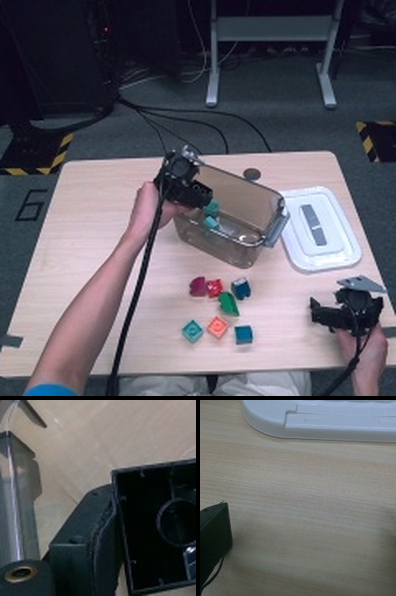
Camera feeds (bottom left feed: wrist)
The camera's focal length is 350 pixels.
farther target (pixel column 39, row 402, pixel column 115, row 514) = pixel column 39, row 402
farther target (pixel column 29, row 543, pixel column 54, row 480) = pixel column 54, row 480
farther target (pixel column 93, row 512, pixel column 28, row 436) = pixel column 28, row 436
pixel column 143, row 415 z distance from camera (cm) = 30.4
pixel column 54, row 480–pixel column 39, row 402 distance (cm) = 4.2
